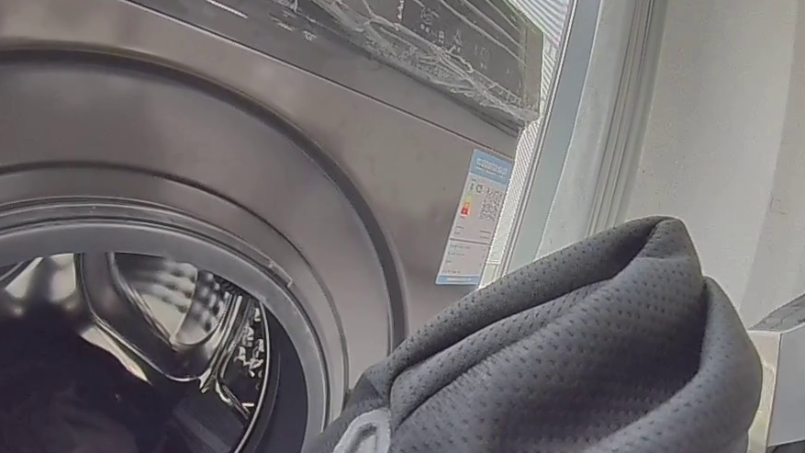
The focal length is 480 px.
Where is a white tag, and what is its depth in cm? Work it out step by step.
Pixel: (486, 177)
Opposite edges: (457, 284), (495, 155)
Apparent size = sqrt((495 - 457)^2 + (284 - 155)^2) = 134 px
Real size: about 11.0 cm
Distance = focal length * real size / apparent size = 480 * 11.0 / 134 = 39.4 cm
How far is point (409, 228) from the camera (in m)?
0.328
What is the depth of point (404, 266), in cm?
33.4
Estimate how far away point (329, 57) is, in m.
0.252
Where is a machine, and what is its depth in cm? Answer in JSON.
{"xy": [27, 123], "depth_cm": 16.6}
